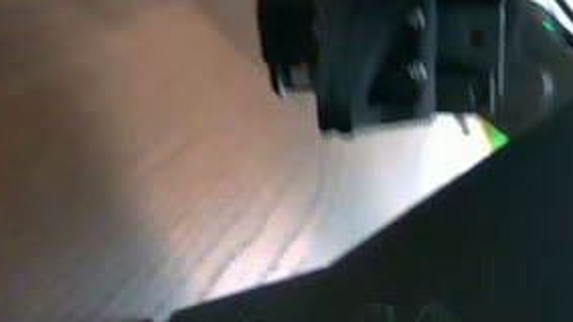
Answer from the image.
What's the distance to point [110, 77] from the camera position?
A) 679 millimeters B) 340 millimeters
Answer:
B) 340 millimeters
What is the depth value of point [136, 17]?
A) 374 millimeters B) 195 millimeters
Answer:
A) 374 millimeters
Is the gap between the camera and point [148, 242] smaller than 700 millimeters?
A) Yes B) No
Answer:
A) Yes
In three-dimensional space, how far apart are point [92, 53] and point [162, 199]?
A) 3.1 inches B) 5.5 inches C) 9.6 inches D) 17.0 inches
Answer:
A) 3.1 inches
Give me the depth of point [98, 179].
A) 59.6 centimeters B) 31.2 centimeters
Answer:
B) 31.2 centimeters
